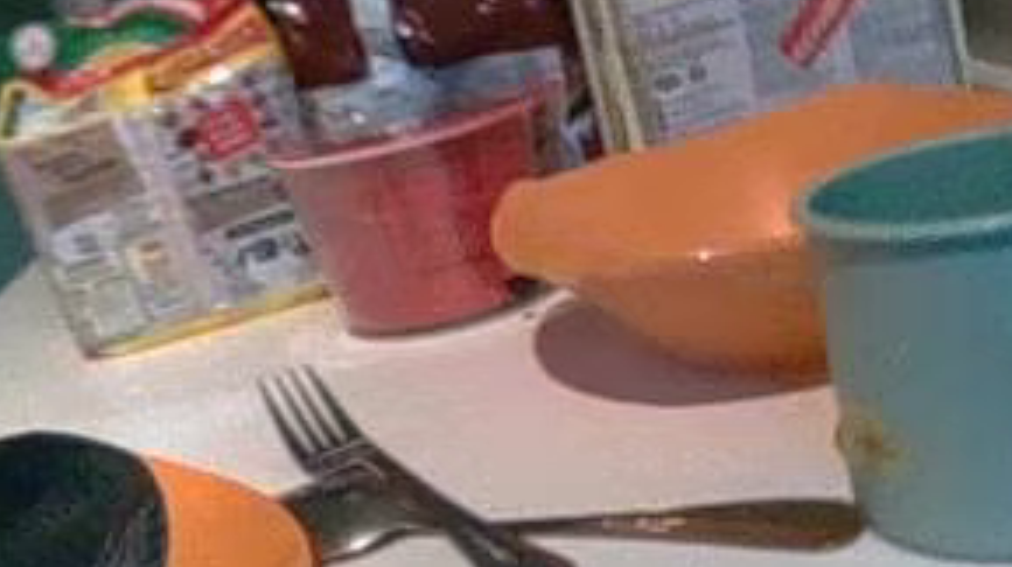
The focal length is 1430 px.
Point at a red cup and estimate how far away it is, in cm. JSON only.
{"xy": [393, 208], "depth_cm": 55.6}
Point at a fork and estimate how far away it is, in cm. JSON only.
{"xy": [306, 411], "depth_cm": 49.4}
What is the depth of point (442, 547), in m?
0.382
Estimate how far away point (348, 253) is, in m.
0.577
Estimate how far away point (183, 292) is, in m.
0.667
